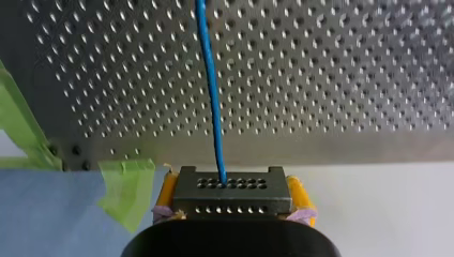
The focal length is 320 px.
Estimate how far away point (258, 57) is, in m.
0.309
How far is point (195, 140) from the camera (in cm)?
39.0
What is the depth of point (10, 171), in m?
0.517
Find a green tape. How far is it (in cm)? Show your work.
Pixel: (127, 175)
Edge pixels: (124, 226), (127, 160)
Size in the image = sqrt((127 - 124)^2 + (226 - 160)^2) = 66 px
Physical size: about 8.2 cm
Distance from the camera = focal length * physical size / size in the image = 320 * 8.2 / 66 = 39.8 cm
